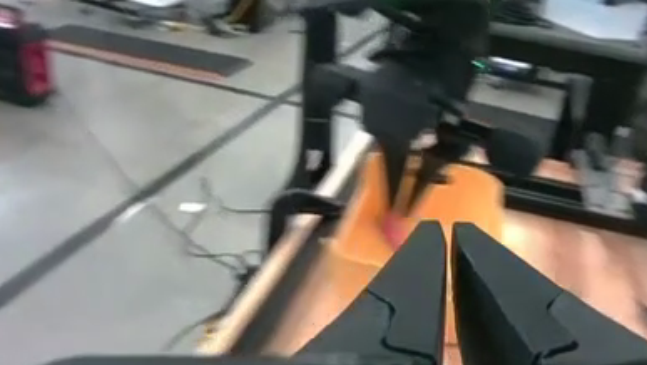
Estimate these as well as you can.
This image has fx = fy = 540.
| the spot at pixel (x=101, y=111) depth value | 284 cm |
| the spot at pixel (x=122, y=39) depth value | 381 cm |
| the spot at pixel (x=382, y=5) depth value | 33 cm |
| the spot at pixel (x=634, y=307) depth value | 51 cm |
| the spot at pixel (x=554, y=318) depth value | 6 cm |
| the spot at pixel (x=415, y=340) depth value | 6 cm |
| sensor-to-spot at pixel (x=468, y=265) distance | 8 cm |
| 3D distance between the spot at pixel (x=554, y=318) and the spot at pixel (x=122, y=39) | 410 cm |
